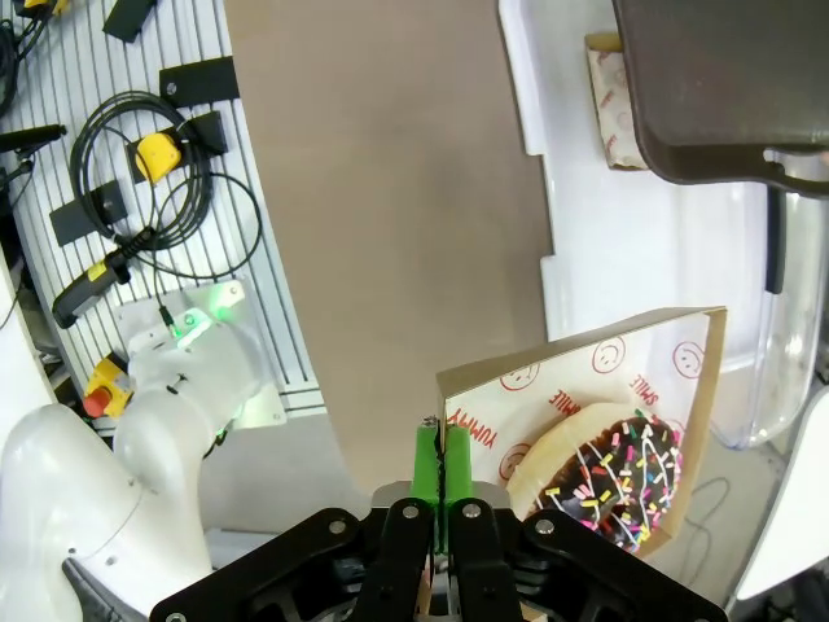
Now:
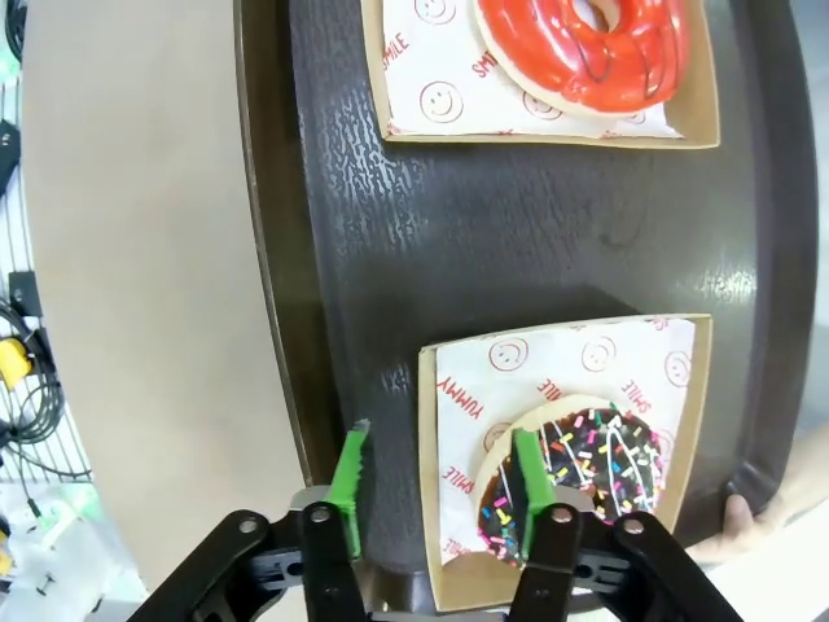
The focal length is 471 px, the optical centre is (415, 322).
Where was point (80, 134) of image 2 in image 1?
out of view
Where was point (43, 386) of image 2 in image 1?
[190, 180]
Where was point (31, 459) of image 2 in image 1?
[164, 267]
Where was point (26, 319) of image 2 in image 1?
[180, 110]
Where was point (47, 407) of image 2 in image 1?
[192, 204]
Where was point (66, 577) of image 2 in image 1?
[201, 375]
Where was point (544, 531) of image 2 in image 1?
on the gripper
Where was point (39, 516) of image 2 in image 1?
[171, 325]
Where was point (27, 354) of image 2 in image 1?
[179, 142]
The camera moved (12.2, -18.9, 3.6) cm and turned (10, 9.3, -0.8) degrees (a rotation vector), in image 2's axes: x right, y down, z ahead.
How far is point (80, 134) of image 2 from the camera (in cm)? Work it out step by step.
Match in image 1: out of view, so can't triangulate
Estimated depth ≈ 32.4 cm
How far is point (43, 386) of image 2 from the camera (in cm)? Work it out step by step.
Match in image 1: (190, 180)
Lens distortion: too large to triangulate
Estimated depth ≈ 48.8 cm
